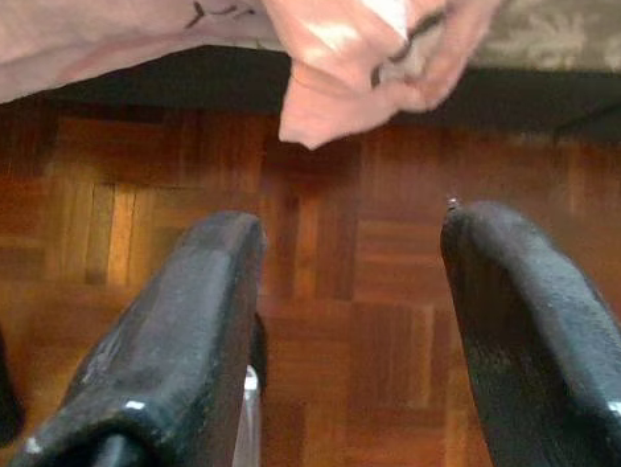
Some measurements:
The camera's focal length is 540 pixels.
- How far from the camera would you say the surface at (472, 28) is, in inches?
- 14.1 in
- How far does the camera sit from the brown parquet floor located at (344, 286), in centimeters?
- 70.8 cm
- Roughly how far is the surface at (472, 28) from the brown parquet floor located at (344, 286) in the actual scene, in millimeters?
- 416 mm
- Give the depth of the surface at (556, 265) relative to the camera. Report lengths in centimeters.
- 6.9 cm
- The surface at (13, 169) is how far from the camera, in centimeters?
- 67.7 cm
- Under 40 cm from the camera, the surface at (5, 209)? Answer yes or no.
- no
